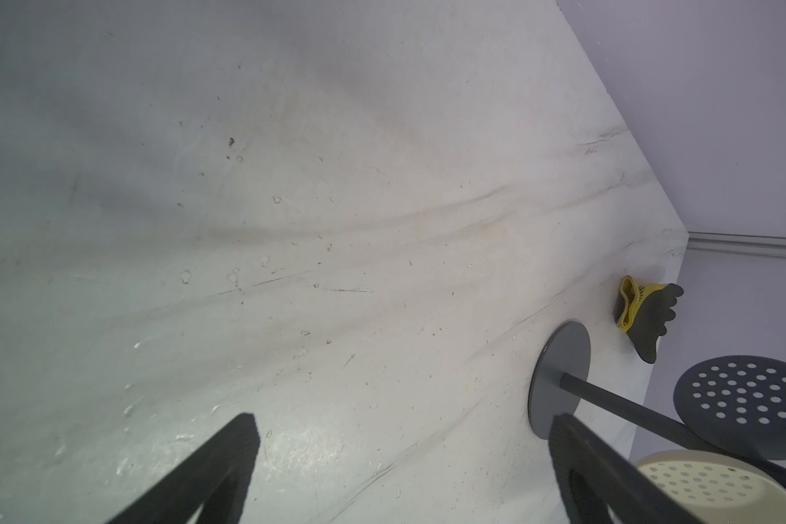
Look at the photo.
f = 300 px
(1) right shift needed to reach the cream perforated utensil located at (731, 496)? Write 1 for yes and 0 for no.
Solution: 1
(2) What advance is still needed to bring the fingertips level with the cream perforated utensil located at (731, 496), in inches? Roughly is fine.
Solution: 3 inches.
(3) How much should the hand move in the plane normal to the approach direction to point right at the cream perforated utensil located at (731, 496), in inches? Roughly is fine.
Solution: Right by 11 inches, down by 8 inches.
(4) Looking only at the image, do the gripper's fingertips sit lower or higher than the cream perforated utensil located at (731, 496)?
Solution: Higher.
